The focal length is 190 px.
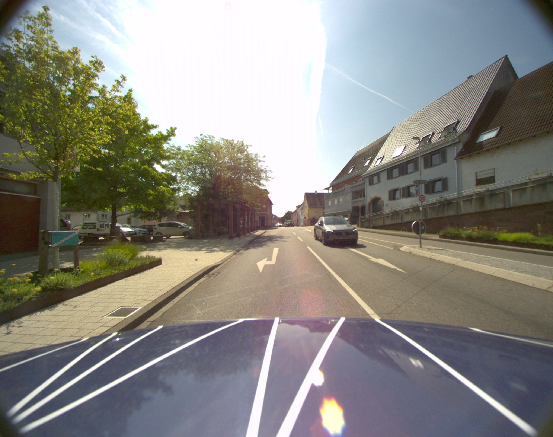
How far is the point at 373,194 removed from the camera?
2902 cm

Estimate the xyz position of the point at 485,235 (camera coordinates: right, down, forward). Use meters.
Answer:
(11.20, 0.80, 10.46)

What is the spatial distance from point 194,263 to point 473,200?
17481mm

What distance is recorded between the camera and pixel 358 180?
34.9 m

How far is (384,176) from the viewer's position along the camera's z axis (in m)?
26.9

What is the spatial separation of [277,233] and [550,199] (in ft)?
61.3

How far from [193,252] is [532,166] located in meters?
22.8

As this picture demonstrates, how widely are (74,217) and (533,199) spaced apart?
215ft

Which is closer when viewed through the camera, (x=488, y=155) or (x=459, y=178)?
(x=488, y=155)

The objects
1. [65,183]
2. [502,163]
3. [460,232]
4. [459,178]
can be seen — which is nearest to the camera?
[65,183]

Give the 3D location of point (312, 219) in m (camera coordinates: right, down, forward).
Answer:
(9.64, -0.47, 53.11)

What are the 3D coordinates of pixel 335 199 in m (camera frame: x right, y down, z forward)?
(11.93, -4.27, 40.00)

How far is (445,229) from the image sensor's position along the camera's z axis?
1284cm

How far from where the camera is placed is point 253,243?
535 inches

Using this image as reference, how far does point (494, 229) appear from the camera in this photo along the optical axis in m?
12.1

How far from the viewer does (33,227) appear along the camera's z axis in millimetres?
6577

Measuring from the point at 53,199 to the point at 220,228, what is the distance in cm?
1180

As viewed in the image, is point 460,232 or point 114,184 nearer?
point 114,184

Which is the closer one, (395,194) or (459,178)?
(459,178)

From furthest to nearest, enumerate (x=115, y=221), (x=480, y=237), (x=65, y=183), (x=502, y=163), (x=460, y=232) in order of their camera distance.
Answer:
(x=115, y=221), (x=502, y=163), (x=460, y=232), (x=480, y=237), (x=65, y=183)

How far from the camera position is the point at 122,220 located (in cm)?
4081

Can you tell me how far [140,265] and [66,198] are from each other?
289 inches

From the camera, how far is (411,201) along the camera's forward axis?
22732mm
